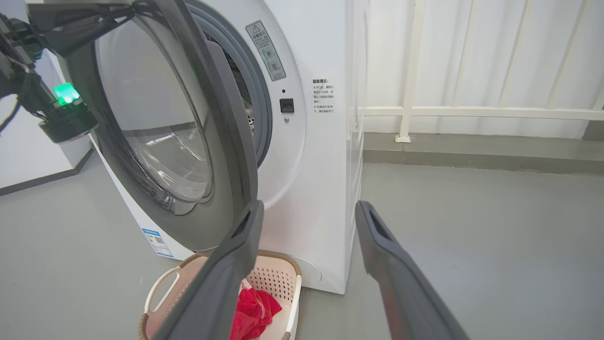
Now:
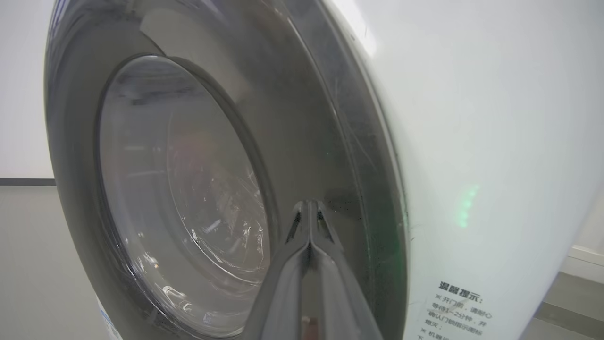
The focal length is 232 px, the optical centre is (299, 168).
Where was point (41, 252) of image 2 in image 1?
[52, 235]
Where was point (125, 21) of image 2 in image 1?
out of view
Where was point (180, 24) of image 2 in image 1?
out of view
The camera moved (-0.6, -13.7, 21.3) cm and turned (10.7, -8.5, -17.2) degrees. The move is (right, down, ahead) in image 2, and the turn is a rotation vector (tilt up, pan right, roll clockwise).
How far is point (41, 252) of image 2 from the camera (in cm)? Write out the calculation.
In image 1: (52, 235)
Lens distortion: too large to triangulate
Estimated depth ≈ 74.9 cm
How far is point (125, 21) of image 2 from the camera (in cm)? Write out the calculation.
In image 1: out of view, so can't triangulate
Estimated depth ≈ 16.1 cm
